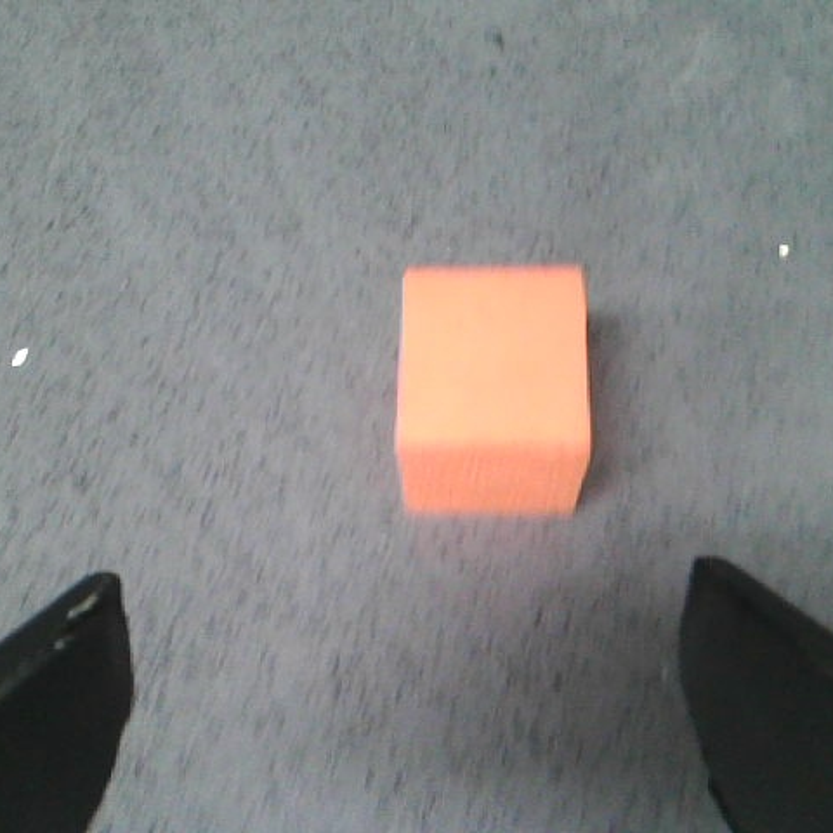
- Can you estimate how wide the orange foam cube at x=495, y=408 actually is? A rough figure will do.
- 6 cm
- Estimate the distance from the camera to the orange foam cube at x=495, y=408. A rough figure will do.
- 26 cm
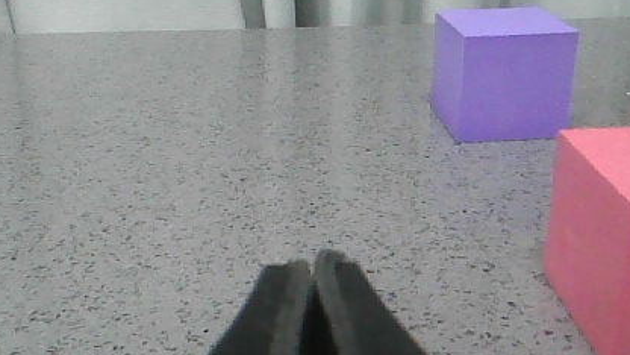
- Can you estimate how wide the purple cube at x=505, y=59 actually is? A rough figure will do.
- 8 cm
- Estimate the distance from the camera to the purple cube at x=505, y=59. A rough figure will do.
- 39 cm
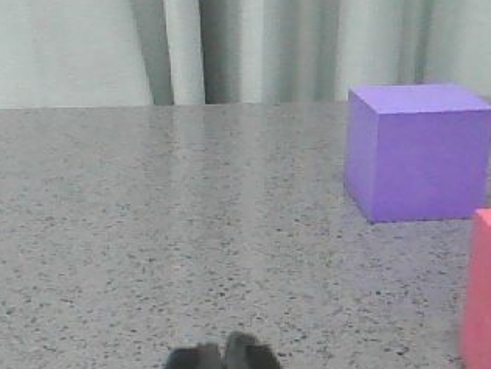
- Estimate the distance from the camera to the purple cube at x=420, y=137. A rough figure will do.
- 39 cm
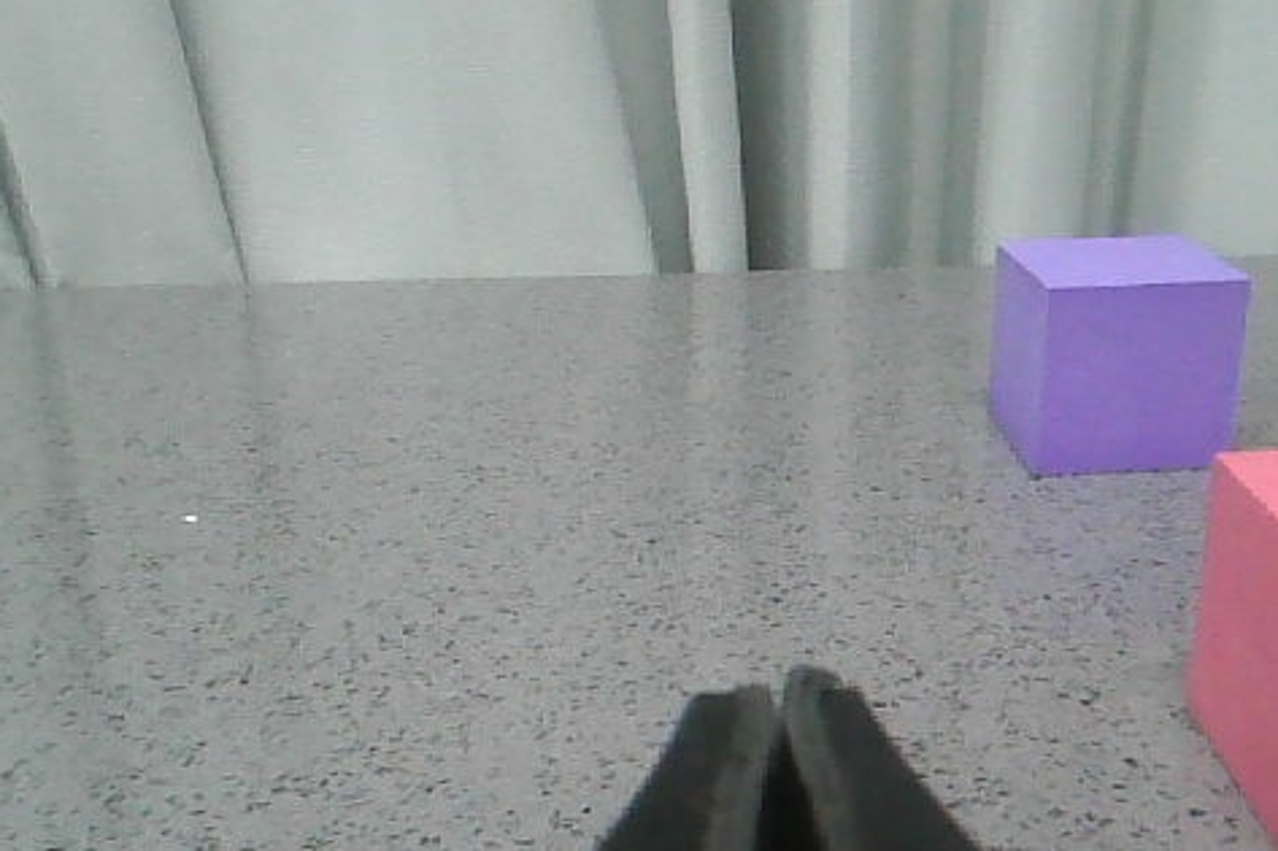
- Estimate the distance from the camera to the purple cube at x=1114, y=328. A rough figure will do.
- 39 cm
